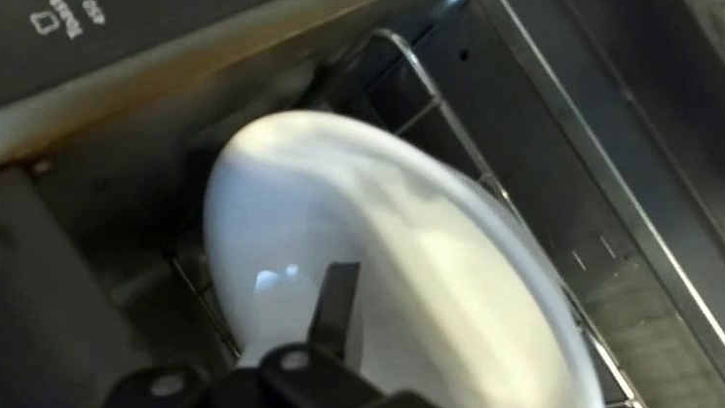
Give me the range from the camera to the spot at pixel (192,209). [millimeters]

295 millimeters

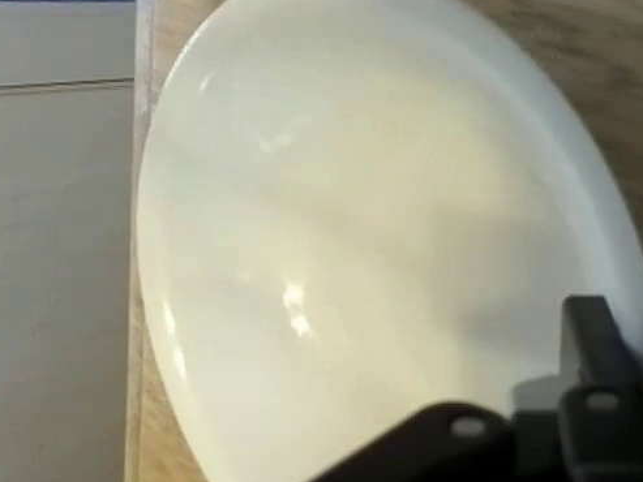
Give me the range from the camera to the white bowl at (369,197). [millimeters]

196 millimeters

